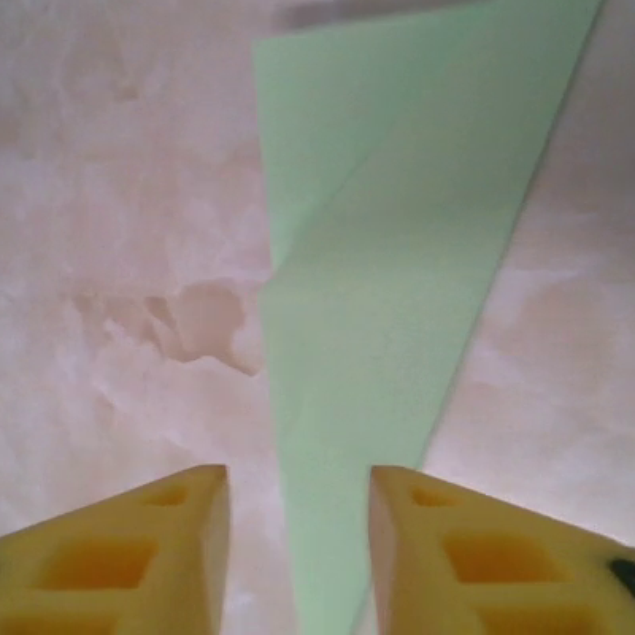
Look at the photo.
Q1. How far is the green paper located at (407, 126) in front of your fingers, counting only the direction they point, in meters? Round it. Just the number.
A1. 0.08

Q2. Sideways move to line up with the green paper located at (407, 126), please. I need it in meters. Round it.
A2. right: 0.03

